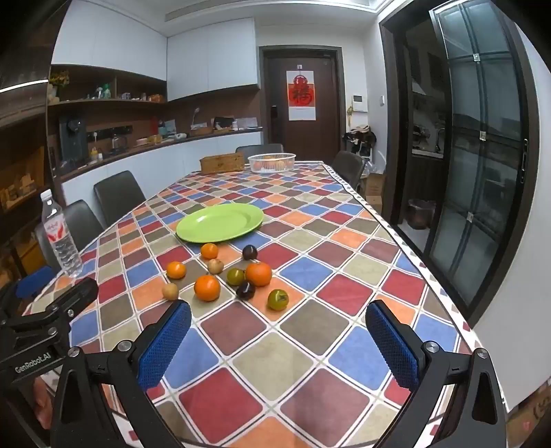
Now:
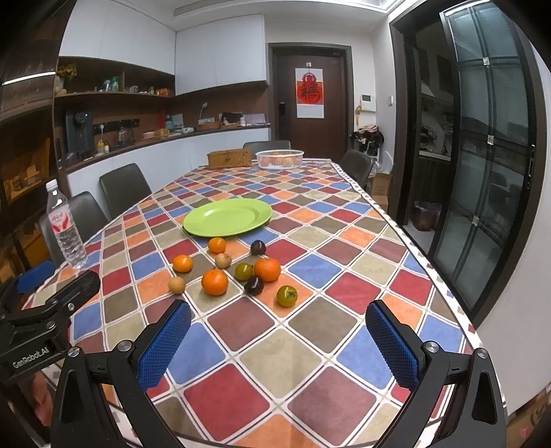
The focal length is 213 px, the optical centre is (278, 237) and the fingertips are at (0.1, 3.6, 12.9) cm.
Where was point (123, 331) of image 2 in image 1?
[119, 337]
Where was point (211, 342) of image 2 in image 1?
[205, 347]
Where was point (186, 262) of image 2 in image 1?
[180, 268]
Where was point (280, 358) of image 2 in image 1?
[272, 361]
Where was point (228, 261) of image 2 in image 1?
[220, 266]
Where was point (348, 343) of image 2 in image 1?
[340, 344]
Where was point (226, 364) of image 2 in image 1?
[219, 368]
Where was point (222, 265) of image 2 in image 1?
[214, 271]
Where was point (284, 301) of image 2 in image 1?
[275, 305]
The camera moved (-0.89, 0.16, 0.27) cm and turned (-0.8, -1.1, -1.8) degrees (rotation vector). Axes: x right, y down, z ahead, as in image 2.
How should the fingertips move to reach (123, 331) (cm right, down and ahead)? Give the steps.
Match in image 1: (119, 337)
Lens distortion: too large to triangulate
Depth ≈ 22.0 cm
Right of the camera ≈ -22.1 cm
Down from the camera ≈ 13.4 cm
Offset = (right, down, depth) − fingertips = (-22.1, 13.4, 22.0) − (0.1, 3.6, 12.9) = (-22.2, 9.8, 9.1) cm
Is that point where the fingertips would close? no
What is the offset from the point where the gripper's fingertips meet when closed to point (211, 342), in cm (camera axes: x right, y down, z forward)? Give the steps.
Match in image 1: (205, 347)
Lens distortion: too large to triangulate
Depth ≈ 22.5 cm
Right of the camera ≈ -8.1 cm
Down from the camera ≈ 12.6 cm
Offset = (right, down, depth) − fingertips = (-8.1, 12.6, 22.5) − (0.1, 3.6, 12.9) = (-8.2, 9.0, 9.6) cm
Is that point where the fingertips would close? no
